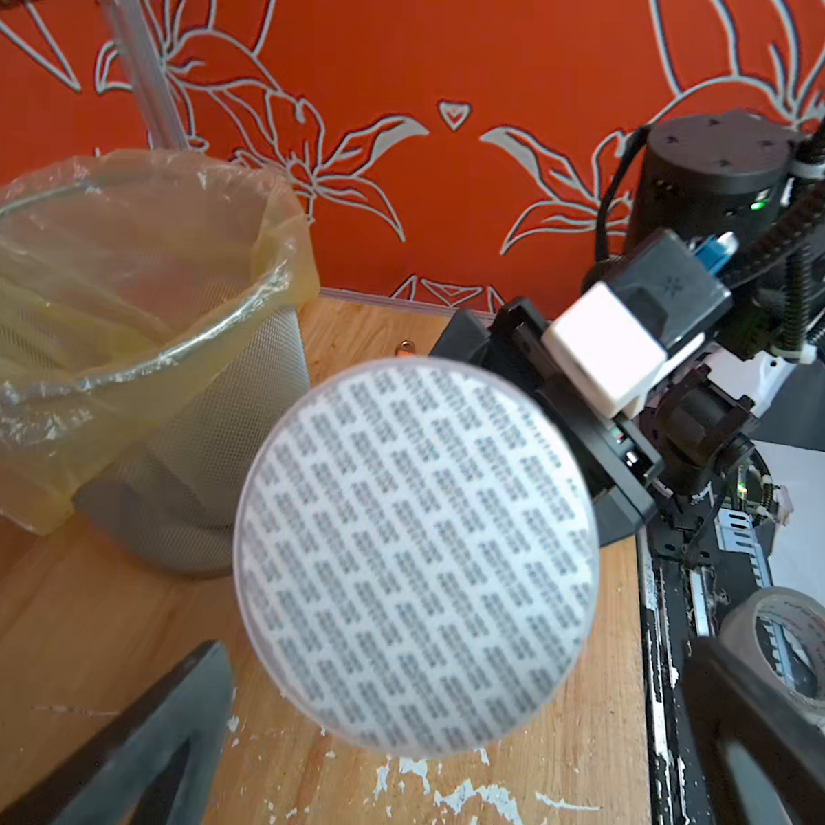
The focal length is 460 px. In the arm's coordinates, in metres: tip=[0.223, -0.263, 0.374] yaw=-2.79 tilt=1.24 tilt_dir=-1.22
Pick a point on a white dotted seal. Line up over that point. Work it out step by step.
White dotted seal: at (414, 557)
Going straight down, the gripper lands at: (455, 697)
Gap right in the image ~ -0.010 m
Gap up in the image ~ 0.024 m
Image right, in the arm's axes = (cos(yaw), sin(yaw)) = (cos(-2.79), sin(-2.79)) = (-0.939, -0.344)
Image up, in the arm's axes = (-sin(yaw), cos(yaw)) = (0.344, -0.939)
Move = gap right * image right + gap up * image up = -0.010 * (-0.939, -0.344) + 0.024 * (0.344, -0.939) = (0.018, -0.019) m
Goal = tip + move = (0.223, -0.263) + (0.018, -0.019) = (0.241, -0.282) m
Distance to move = sqrt(0.018**2 + (-0.019)**2) = 0.026 m
Lined up before the move (within 0.02 m)? 0.026 >= 0.02, so no
